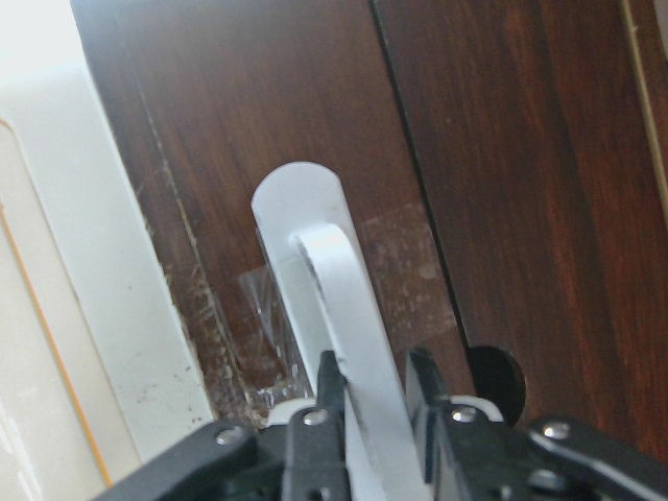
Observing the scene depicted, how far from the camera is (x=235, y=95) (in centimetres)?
15.7

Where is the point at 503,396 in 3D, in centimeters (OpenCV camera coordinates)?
(6.2, 5.6, 18.7)

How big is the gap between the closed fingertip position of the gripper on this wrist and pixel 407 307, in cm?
2.6

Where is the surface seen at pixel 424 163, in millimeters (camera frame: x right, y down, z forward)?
(29, -30, 173)

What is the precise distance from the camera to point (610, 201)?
0.625 feet

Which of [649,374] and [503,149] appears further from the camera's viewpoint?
[649,374]

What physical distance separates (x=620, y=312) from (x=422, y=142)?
0.107m

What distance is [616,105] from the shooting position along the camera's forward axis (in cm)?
18.8

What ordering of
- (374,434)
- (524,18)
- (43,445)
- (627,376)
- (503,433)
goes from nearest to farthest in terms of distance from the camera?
(503,433)
(374,434)
(43,445)
(524,18)
(627,376)

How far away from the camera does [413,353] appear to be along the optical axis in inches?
5.78

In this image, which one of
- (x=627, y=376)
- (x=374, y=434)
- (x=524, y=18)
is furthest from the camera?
(x=627, y=376)

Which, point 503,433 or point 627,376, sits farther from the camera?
point 627,376

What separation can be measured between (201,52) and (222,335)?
9.1 cm

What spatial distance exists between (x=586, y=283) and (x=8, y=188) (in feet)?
0.673

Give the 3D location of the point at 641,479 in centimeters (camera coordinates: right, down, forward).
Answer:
(5.4, 4.1, 8.7)

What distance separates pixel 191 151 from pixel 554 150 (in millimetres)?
131

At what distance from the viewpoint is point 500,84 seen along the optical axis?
0.582 feet

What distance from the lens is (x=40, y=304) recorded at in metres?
0.155

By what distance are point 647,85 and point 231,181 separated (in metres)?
0.164

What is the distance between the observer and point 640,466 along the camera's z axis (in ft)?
0.297

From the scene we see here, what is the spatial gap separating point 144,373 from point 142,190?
61 millimetres

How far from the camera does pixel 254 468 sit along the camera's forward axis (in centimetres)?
10.2

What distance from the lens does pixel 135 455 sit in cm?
16.4

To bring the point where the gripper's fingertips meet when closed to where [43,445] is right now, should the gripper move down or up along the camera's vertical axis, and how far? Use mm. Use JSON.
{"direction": "down", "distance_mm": 25}

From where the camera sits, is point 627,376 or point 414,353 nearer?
point 414,353

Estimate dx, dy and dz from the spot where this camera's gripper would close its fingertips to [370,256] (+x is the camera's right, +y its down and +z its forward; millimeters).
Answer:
(-2, -36, 11)

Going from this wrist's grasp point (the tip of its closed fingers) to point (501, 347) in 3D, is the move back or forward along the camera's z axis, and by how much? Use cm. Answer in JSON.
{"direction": "forward", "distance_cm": 2.6}
